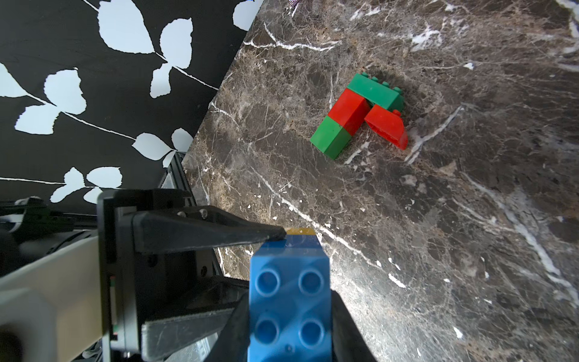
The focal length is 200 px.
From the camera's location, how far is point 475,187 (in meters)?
0.191

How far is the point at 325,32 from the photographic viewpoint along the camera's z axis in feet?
1.106

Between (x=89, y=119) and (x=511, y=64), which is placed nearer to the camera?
(x=511, y=64)

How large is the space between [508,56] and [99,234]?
0.355 m

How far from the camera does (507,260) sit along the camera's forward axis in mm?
171

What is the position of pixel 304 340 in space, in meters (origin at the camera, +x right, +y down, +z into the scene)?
(0.007, 0.053, 0.075)

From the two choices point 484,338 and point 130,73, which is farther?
point 130,73

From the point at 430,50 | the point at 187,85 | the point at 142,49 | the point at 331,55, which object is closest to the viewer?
the point at 430,50

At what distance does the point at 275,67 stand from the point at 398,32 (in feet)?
0.734

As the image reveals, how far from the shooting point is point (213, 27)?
50.2 centimetres

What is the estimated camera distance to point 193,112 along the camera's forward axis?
597 mm

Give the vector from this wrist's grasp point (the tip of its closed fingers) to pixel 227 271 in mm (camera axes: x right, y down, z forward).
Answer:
(-115, 103, 297)

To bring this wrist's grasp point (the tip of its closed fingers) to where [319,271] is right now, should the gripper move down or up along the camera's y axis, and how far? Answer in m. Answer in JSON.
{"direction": "up", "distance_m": 0.020}

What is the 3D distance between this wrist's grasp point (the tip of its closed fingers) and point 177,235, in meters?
0.067

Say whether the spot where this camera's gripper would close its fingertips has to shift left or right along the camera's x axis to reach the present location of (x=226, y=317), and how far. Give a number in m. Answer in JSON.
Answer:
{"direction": "left", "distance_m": 0.034}

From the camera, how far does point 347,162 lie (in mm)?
275

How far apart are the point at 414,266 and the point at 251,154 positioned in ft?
1.033

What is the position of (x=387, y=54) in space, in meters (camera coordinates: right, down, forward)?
(0.132, -0.161, 0.265)

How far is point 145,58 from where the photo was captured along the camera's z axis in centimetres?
47.1

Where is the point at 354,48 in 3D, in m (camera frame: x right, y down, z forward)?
(0.100, -0.188, 0.298)

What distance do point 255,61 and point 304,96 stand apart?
7.36 inches

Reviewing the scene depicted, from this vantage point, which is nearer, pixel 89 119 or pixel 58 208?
pixel 89 119

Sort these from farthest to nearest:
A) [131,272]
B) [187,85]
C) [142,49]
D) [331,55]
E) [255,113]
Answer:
1. [187,85]
2. [142,49]
3. [255,113]
4. [331,55]
5. [131,272]

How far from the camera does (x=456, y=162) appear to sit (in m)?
0.203

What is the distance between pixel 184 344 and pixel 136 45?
1.890ft

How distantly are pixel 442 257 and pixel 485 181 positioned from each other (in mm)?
77

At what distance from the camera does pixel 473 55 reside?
0.209m
